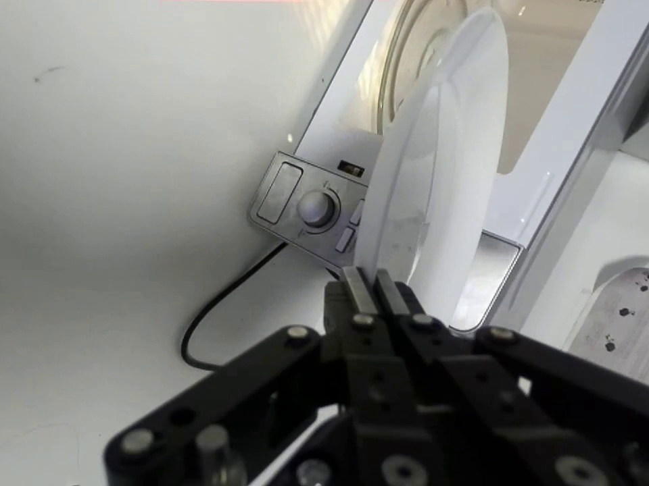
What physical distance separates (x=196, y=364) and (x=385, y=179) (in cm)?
42.0

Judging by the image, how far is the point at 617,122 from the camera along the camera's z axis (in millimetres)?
475

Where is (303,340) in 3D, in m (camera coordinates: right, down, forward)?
(-0.006, 0.025, 0.117)

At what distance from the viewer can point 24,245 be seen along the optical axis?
30.0cm

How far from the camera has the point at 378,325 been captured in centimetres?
12.7

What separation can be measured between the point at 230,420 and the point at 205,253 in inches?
15.04

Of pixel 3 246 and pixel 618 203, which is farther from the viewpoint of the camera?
pixel 618 203

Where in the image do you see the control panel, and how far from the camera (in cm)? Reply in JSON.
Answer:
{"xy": [308, 210], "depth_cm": 42.4}

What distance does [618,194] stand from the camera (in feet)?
2.01

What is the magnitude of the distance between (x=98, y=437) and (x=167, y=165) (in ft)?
0.93

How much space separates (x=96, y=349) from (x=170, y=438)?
36.0 centimetres

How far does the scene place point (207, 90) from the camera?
14.85 inches

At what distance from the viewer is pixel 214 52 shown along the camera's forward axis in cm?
36.7

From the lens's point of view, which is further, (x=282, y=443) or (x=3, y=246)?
(x=3, y=246)

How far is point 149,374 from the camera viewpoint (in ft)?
1.52

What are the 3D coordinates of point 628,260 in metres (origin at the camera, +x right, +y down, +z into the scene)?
(0.358, 0.021, 0.593)

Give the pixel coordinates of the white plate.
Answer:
[461,176]

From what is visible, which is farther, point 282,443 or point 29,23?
point 29,23

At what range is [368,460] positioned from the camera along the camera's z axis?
0.242ft
